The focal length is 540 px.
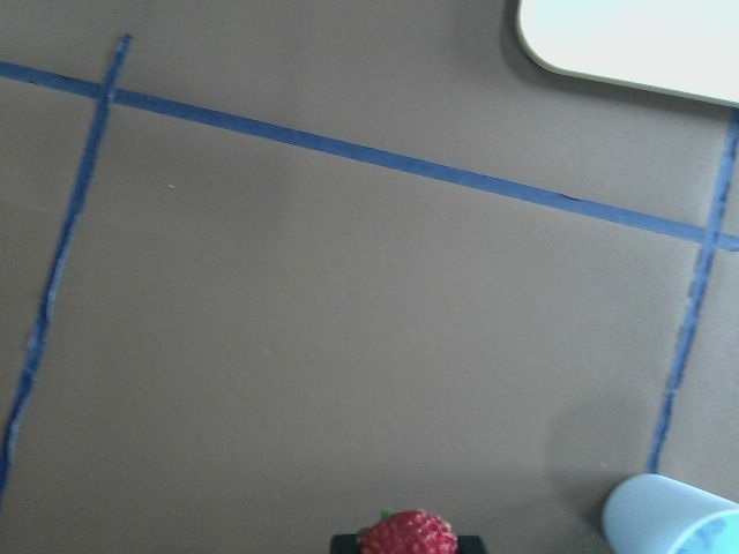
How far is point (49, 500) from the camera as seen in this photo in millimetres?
331

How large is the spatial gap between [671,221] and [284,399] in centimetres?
27.5

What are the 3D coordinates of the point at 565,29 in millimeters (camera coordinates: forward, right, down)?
(344, 125, -161)

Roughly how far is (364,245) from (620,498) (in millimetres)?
224

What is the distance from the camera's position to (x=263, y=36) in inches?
13.28

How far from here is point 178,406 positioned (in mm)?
334

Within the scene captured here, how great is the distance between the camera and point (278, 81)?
13.29 inches

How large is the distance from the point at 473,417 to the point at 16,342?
0.946 feet

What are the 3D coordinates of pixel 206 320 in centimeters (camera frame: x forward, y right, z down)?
(33.5, -10.2, 2.5)

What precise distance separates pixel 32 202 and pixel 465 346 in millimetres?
284

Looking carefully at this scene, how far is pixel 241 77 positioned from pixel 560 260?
0.233 meters

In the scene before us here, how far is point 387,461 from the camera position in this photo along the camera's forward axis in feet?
1.118

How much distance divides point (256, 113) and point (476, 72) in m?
0.142

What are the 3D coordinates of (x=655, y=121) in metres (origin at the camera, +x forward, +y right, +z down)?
(0.349, 0.186, -0.103)

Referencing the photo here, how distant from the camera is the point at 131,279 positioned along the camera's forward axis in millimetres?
332

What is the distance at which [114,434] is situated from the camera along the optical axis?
1.092ft

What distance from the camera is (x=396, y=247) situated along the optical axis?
342 mm

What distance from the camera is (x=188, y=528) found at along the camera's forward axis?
33.5cm
